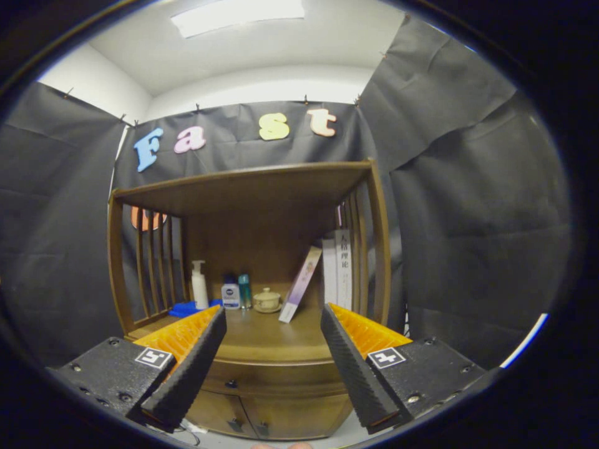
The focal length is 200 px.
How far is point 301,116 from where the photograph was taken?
1.166m

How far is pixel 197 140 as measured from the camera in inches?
43.51

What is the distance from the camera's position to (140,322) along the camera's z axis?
328mm

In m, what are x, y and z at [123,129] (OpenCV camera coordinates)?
(-1.390, -0.927, 0.954)

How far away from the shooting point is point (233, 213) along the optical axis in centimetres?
65.9

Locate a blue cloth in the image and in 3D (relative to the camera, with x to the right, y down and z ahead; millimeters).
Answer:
(183, 308), at (-341, 295, 478)

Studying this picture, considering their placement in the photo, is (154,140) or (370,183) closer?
(370,183)

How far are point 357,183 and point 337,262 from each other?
21.9cm

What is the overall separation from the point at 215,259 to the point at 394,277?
88.2 centimetres

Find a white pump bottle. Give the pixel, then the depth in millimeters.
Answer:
[199, 285], 552 millimeters

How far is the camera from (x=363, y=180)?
0.364m

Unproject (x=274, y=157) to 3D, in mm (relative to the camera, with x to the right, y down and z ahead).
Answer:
(-133, -445, 1097)

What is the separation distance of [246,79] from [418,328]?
2.593 m

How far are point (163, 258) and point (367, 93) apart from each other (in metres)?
1.546

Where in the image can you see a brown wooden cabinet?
[249,206]

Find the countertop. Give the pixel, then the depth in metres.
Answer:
(268, 340), 0.374 metres

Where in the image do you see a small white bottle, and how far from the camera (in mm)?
(230, 293), 592 mm

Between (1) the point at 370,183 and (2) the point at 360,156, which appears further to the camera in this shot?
(2) the point at 360,156

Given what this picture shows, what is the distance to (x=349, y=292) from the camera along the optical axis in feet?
1.521

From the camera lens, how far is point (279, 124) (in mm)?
1148

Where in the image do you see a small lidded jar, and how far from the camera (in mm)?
(266, 300), 550 mm

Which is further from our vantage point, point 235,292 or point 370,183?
point 235,292

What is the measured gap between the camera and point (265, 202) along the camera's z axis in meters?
0.544
